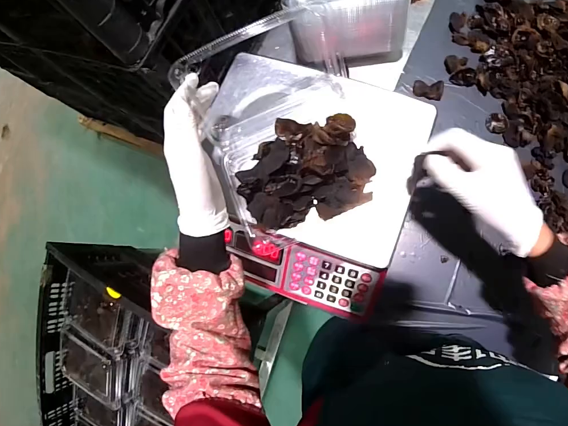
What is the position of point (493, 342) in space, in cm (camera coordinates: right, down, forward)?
(30.5, 20.5, 43.4)

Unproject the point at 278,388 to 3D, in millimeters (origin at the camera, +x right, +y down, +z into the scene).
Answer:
(-58, 701, 1284)

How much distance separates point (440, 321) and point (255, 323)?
38.3cm

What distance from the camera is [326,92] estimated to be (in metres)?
0.433

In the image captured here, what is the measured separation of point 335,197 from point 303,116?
0.125m

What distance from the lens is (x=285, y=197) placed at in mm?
386

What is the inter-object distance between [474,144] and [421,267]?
256 mm

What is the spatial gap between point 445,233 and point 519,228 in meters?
0.222

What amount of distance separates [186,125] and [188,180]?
0.051m

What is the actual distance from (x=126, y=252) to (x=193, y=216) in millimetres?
512

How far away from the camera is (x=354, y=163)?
394 millimetres

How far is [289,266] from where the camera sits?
471 mm

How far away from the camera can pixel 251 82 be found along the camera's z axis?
0.454 meters

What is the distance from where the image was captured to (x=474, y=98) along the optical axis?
0.483 m

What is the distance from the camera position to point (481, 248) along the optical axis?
0.464 m

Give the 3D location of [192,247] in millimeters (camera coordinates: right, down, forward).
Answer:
(-93, 34, 342)

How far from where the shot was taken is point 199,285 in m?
0.327

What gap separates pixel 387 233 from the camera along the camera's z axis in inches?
15.89
